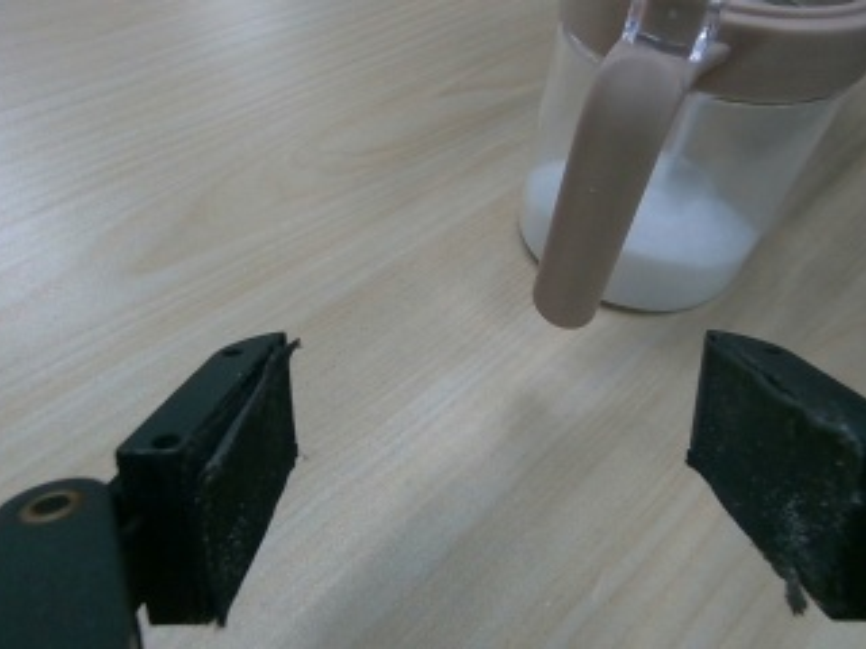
(1) Report the depth value at the jug at (710, 90).
Solution: 12.9 cm
(2) What would you say the width of the beige handle at (642, 82) is?
Solution: 1.7 cm
(3) Compute the depth of the beige handle at (642, 82) in camera coordinates.
Solution: 11.4 cm
(4) What's the end-to-end length of the beige handle at (642, 82)?
Solution: 6.8 cm
